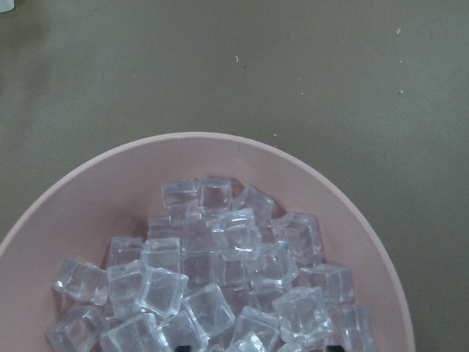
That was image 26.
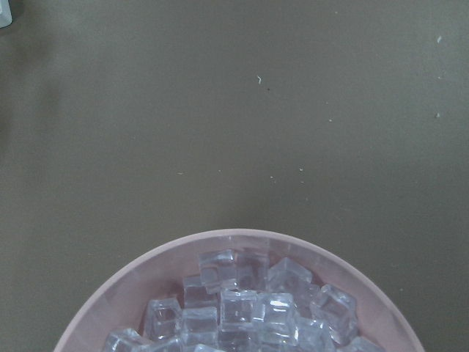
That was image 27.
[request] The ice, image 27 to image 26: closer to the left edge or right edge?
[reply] Left edge.
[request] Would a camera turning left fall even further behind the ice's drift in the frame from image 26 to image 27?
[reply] Yes.
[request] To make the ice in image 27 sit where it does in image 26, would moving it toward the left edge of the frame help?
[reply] Yes.
